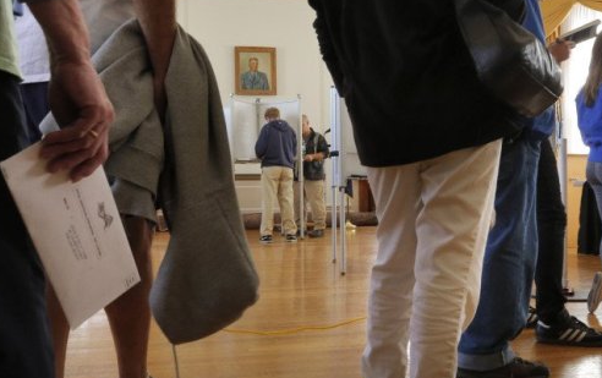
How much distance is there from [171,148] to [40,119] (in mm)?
251

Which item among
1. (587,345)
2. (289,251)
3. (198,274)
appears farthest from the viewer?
(289,251)

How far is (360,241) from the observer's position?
6.99 metres

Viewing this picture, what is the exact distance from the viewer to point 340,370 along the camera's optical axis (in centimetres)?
212

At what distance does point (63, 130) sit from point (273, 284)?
336 centimetres

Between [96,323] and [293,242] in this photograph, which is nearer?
[96,323]

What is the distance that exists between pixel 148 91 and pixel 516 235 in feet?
4.03

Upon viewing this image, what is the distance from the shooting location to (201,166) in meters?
1.24

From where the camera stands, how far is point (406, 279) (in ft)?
5.42

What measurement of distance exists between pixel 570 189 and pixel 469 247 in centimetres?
599

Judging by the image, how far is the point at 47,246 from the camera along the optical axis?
69 centimetres

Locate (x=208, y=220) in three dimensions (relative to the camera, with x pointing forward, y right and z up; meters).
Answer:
(1.21, -0.17, -0.06)

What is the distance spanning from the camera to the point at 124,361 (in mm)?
1478

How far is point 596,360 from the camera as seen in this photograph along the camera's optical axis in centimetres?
232

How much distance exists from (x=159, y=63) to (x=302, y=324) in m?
1.78

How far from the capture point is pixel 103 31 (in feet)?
4.36

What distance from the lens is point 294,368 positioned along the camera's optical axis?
2137 millimetres

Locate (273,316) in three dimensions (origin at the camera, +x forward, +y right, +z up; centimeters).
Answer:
(301, -12, -56)

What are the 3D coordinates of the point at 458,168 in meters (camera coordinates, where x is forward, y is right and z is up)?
(1.45, 0.33, 0.04)

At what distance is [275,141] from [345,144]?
268 centimetres

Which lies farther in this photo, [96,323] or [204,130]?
[96,323]

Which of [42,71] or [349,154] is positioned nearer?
[42,71]

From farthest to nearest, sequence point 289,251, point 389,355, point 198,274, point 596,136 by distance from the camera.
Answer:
point 289,251 > point 596,136 > point 389,355 > point 198,274
